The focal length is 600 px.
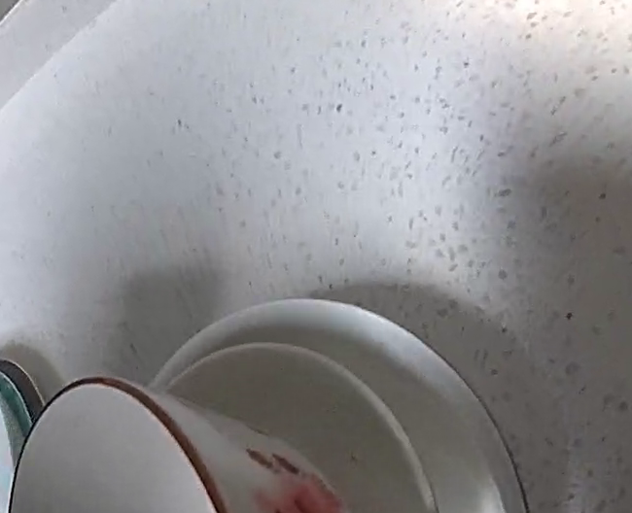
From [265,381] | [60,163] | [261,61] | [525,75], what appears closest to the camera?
[265,381]

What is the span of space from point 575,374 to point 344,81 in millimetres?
160

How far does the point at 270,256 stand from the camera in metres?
0.260

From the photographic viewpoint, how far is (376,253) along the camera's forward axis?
0.740 ft

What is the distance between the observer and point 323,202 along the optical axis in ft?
0.823

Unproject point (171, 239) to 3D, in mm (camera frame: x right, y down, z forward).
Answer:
(-74, -11, 305)

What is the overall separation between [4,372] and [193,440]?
325mm

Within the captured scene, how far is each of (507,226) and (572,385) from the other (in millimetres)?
58

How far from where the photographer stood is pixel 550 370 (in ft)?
0.571

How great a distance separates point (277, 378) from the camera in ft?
0.537

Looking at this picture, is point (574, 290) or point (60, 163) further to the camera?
point (60, 163)

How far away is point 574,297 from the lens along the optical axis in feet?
0.579

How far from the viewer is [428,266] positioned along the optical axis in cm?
21.1

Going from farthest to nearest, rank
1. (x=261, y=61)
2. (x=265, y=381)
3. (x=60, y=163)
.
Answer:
(x=60, y=163) → (x=261, y=61) → (x=265, y=381)

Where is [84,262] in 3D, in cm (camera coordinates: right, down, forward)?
(-14.1, -0.2, 34.8)

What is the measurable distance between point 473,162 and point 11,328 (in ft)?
1.078

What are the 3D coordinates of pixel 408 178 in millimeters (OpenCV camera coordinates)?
(35, -31, 227)

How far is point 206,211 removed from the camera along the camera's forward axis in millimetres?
295

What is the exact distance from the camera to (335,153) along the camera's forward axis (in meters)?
0.253

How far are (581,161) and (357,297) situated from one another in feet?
0.317

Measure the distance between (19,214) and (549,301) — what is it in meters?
0.381

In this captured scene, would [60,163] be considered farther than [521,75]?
Yes
